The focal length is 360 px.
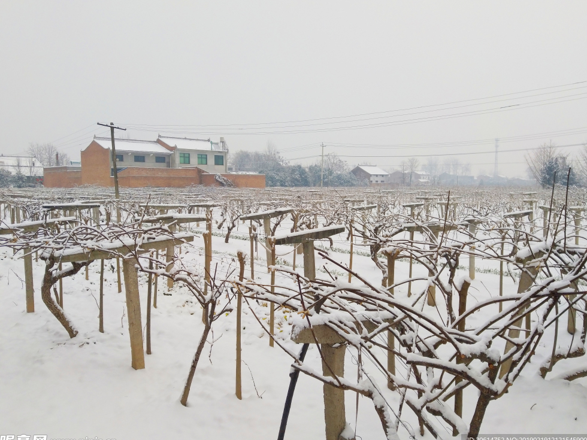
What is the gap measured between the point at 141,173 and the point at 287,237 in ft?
111

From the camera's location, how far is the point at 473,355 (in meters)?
1.38

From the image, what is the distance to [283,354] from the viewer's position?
4.46 meters

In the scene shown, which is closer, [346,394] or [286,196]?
[346,394]

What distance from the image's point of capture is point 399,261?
9.06 m

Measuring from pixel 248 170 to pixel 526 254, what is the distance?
6536 centimetres

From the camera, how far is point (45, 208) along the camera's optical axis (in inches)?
303

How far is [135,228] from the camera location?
14.3 ft

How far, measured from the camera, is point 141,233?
412 centimetres

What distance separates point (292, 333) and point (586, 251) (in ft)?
4.48

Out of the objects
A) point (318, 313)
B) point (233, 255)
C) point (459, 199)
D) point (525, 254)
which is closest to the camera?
point (318, 313)

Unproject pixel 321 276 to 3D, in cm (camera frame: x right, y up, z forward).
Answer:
(61, -120, 760)

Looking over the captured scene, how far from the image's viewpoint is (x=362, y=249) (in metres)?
11.6

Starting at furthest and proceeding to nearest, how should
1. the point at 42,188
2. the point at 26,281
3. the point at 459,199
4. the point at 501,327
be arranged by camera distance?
the point at 42,188 → the point at 459,199 → the point at 26,281 → the point at 501,327

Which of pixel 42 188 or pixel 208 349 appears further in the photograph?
pixel 42 188

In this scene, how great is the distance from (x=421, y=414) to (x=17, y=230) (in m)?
5.24

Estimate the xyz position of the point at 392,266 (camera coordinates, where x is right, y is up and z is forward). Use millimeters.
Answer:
(1126, -531, 4038)

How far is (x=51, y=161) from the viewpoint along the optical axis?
69719mm

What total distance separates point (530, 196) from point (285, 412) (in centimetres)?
1937

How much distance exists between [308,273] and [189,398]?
182 cm

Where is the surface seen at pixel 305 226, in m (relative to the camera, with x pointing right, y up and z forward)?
(0.38, -0.22, 11.71)

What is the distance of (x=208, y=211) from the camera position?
38.1ft

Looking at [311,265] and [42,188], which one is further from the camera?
[42,188]
